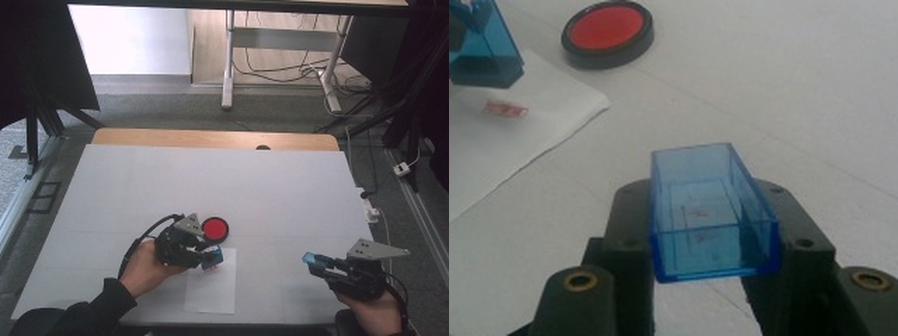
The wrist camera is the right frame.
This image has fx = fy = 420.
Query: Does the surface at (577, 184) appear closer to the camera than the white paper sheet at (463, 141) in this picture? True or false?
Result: true
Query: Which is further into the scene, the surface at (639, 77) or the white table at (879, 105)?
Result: My answer is the surface at (639, 77).
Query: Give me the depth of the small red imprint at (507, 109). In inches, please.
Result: The small red imprint at (507, 109) sits about 11.4 in away.
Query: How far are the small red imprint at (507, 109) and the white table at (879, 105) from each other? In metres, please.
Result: Approximately 0.237 m.
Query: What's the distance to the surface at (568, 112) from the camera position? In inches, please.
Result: The surface at (568, 112) sits about 11.0 in away.
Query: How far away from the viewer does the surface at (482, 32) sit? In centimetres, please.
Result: Maybe 23.8 cm.
